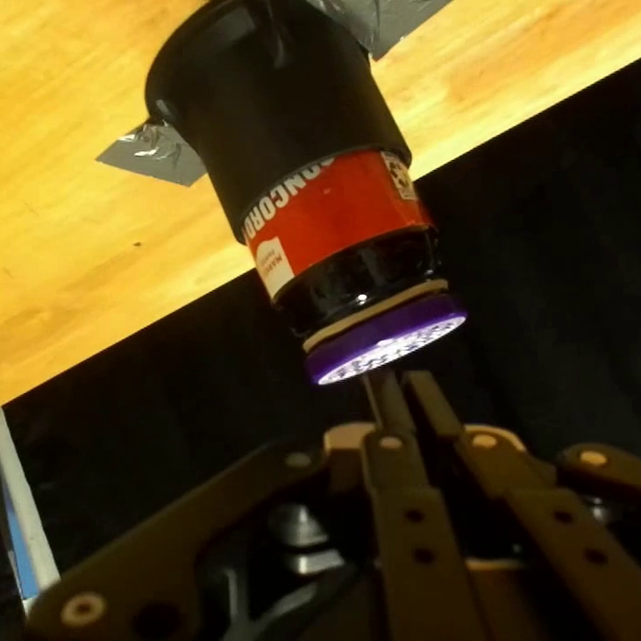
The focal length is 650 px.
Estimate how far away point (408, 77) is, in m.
0.355
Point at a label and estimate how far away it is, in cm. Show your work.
Pixel: (346, 201)
Opposite edges: (250, 250), (409, 178)
Apparent span = √((409 - 250)² + (250 - 178)²) = 175 px
Physical span ≈ 6.8 cm
Depth = focal length · physical span / apparent span = 650 · 6.8 / 175 = 25.3 cm
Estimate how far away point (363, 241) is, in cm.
23.6
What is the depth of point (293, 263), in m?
0.242
